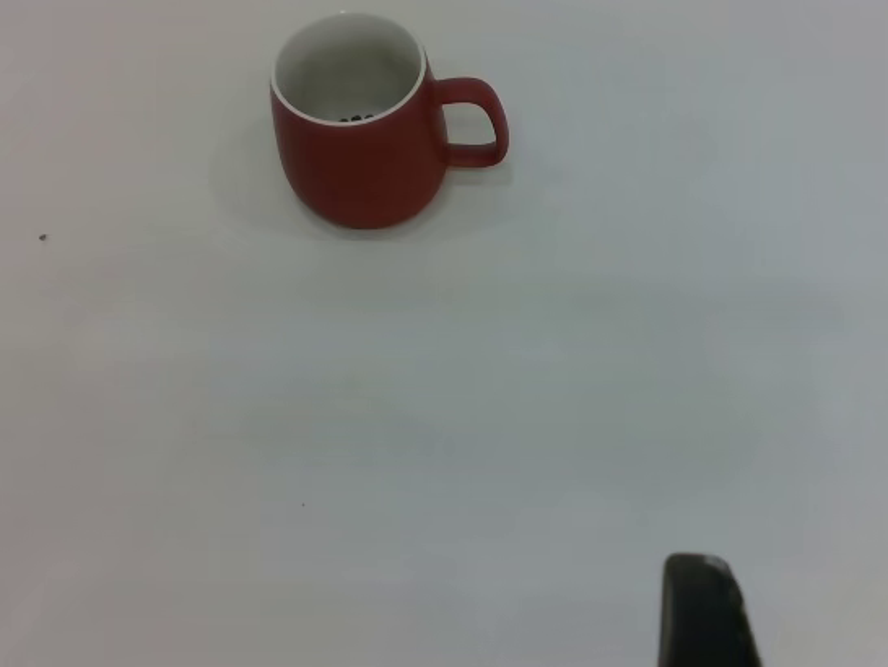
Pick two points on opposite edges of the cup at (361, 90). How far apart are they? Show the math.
Actual span ~ 10.9 cm
Edges: (318, 22), (430, 197)
Apparent span = sqrt((430 - 318)**2 + (197 - 22)**2) = 208 px
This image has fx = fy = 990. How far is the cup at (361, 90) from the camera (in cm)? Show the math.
Depth = focal length * actual span / apparent span = 990 * 10.9 / 208 = 51.9 cm
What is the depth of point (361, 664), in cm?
44.6
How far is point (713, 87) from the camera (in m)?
0.614
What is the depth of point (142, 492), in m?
0.484
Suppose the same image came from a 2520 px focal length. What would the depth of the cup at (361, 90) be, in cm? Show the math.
Depth = focal length * actual span / apparent span = 2520 * 10.9 / 208 = 132.1 cm
